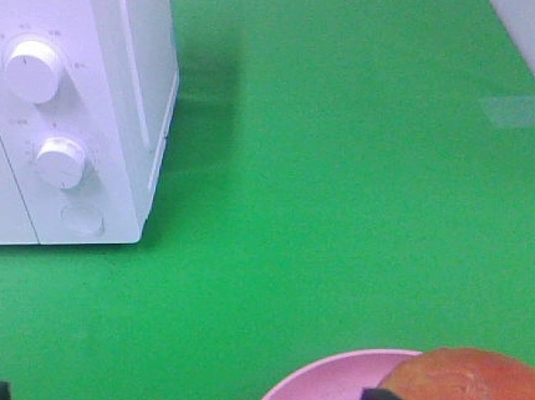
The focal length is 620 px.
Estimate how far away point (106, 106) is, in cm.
45.0
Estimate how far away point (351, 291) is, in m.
0.492
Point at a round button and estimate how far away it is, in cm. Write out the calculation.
Location: (32, 65)
Endpoints: (23, 98), (43, 41)
Size in pixels = √((43 − 23)² + (98 − 41)²) = 60 px
True size ≈ 4.1 cm
Depth = focal length × true size ÷ size in pixels = 620 × 4.1 ÷ 60 = 42.4 cm
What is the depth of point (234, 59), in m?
0.787
